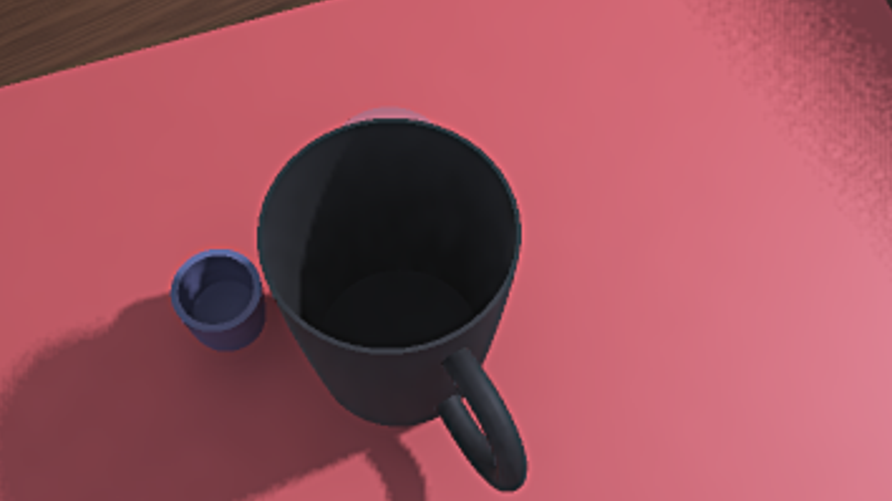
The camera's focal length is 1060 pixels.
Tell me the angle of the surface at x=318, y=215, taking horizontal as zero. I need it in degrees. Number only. 86
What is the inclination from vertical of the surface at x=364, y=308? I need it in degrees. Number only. 90
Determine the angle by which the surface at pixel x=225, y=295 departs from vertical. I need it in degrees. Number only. 88
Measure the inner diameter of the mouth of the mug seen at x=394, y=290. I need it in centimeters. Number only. 7.8
